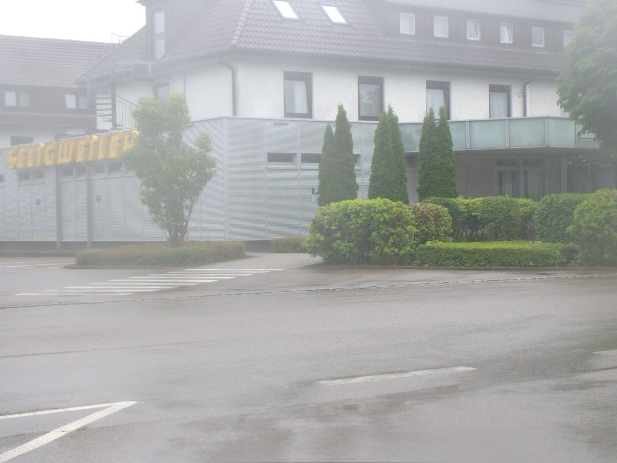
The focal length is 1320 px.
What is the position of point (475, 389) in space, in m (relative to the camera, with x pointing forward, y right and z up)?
(10.44, 1.32, -1.24)

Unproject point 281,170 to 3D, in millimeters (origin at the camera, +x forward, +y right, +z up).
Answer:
(38679, -801, 1783)

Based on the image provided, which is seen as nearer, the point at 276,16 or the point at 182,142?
the point at 182,142

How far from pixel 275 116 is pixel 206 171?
1210 cm

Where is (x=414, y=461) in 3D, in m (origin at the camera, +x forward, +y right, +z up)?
(7.71, 0.62, -1.33)

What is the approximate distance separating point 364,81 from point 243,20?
4.91 m

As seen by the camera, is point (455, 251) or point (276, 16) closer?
point (455, 251)

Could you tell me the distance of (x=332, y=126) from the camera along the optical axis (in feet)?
130

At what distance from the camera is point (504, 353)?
12.6m

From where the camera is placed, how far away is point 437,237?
3052 cm

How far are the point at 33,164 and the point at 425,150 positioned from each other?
15.8 metres

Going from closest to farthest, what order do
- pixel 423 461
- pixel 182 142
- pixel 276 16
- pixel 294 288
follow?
pixel 423 461 → pixel 294 288 → pixel 182 142 → pixel 276 16

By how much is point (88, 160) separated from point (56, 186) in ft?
11.0

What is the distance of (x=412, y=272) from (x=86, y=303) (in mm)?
8175

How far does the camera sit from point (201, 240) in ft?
110

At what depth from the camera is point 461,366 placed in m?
11.8

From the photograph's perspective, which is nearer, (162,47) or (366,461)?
(366,461)

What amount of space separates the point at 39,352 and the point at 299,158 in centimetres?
2751

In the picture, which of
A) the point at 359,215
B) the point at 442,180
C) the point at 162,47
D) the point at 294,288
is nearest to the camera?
the point at 294,288

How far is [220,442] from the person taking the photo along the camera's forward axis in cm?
841

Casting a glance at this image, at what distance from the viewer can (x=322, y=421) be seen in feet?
29.6

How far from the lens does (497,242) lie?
2942 centimetres

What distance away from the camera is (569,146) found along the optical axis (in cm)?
3964
